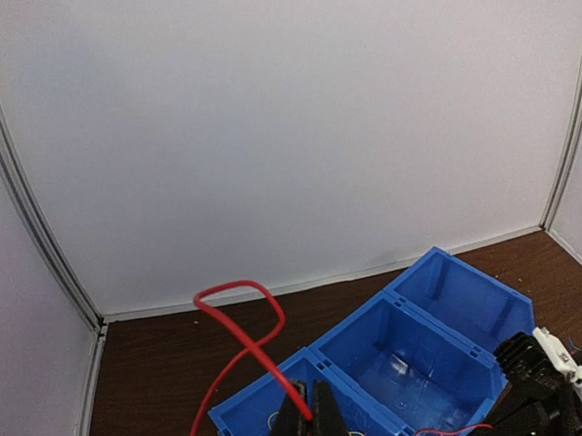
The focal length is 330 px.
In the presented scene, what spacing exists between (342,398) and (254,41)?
489 millimetres

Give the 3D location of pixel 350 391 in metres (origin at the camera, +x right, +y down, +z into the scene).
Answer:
(0.069, 0.204, 0.346)

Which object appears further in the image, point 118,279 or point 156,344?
point 118,279

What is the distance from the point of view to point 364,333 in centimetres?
47.8

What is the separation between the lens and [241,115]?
483 millimetres

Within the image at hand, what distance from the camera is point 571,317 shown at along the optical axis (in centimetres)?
48.3

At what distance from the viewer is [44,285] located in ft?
1.586

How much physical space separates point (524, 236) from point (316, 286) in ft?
1.874

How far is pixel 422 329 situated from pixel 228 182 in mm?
379

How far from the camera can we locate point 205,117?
47.4cm

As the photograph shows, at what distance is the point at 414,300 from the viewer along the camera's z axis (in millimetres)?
550

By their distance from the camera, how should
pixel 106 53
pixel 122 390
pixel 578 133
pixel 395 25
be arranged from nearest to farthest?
pixel 106 53 → pixel 395 25 → pixel 122 390 → pixel 578 133

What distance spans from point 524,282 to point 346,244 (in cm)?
41.3

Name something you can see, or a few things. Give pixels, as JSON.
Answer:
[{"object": "red cable", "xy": [240, 318]}]

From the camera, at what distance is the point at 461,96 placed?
1.717 ft

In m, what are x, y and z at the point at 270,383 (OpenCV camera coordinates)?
(-0.027, 0.203, 0.370)

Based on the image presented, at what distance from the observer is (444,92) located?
0.516 metres

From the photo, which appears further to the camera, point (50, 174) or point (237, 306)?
point (237, 306)
